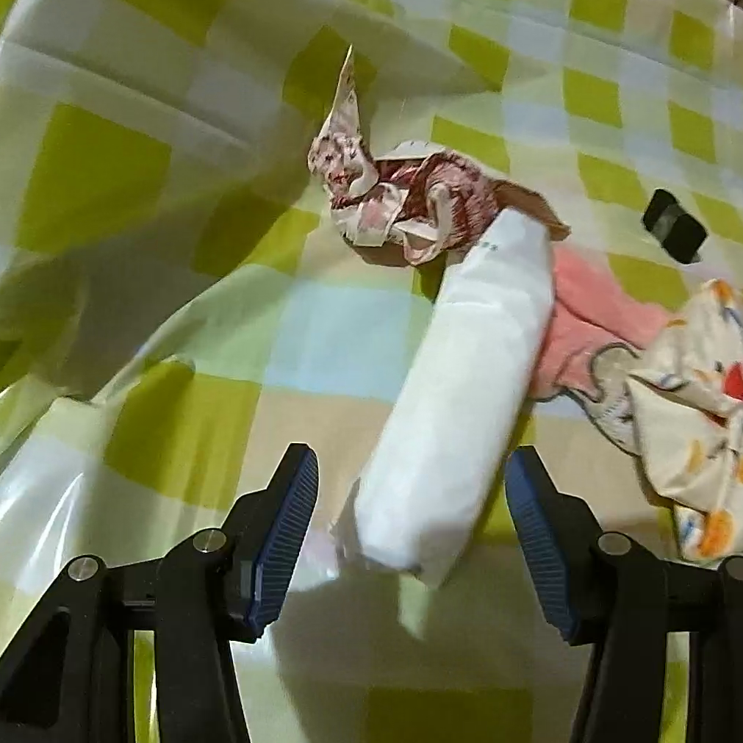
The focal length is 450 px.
On the image's horizontal axis, does the patterned cloth at column 137, row 309 fall left or right of the white cloth at column 418, row 495?
=> left
To land on the patterned cloth at column 137, row 309, should the white cloth at column 418, row 495 move up or down on screen?
=> up
Does the white cloth at column 418, row 495 come in narrower than 7 cm? Write 1 for yes and 0 for no.
=> 1
